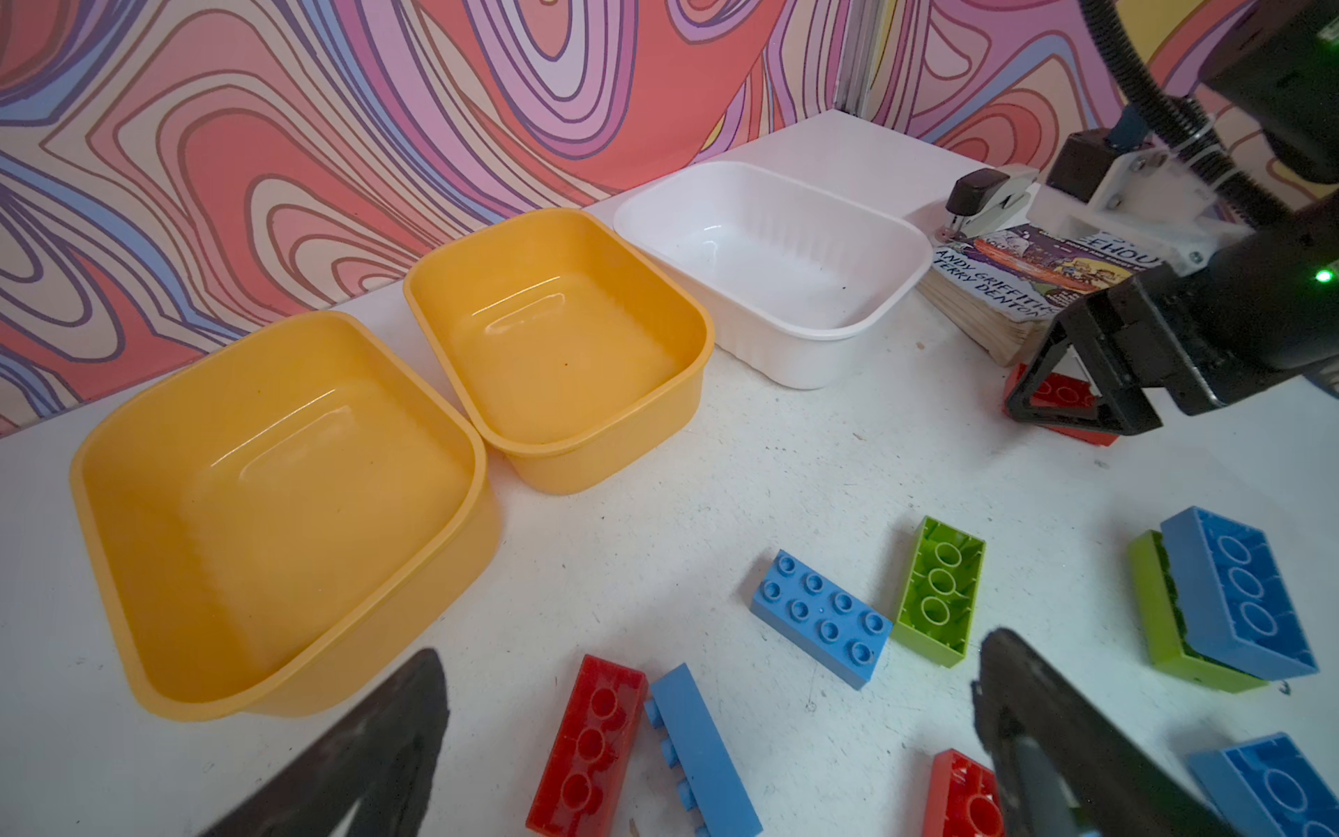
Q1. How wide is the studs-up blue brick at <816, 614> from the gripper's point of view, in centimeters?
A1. About 3.4 centimeters.

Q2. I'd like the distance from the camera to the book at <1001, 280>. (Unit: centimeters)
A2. About 38.4 centimeters.

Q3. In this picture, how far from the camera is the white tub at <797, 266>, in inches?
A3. About 17.8 inches.

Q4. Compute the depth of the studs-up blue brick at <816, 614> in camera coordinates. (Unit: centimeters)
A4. About 24.0 centimeters.

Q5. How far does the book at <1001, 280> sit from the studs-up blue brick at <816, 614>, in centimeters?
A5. About 31.2 centimeters.

